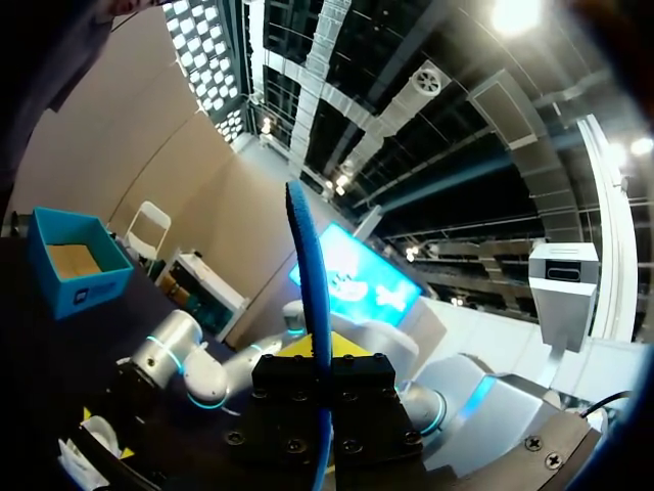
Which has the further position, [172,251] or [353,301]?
[172,251]

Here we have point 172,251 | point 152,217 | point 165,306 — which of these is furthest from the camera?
point 172,251

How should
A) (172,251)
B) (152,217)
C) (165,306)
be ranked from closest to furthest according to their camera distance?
1. (165,306)
2. (152,217)
3. (172,251)

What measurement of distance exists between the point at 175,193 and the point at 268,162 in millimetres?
5434

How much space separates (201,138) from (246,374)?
2.510 m

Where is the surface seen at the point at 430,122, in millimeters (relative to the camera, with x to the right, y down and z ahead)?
(1942, -2361, 3120)

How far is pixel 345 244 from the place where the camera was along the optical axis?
1.899m

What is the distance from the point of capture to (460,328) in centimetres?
234.3

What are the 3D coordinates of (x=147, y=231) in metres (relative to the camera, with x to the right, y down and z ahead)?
(-1.909, -0.205, 1.742)

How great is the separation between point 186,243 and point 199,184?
0.733 m

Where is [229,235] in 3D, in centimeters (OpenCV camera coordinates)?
(-105.3, -16.4, 221.6)

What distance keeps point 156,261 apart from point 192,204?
31.72 inches

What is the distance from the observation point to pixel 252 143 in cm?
668.4

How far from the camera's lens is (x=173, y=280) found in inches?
58.62

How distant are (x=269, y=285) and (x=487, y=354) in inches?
99.23

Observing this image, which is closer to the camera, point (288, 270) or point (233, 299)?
point (233, 299)

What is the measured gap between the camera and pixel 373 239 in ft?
23.994

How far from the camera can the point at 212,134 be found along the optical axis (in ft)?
6.590

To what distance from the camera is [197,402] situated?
319 millimetres

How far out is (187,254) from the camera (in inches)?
66.10

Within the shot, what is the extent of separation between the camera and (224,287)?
1.810 meters

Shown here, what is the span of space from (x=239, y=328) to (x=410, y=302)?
68.71 inches
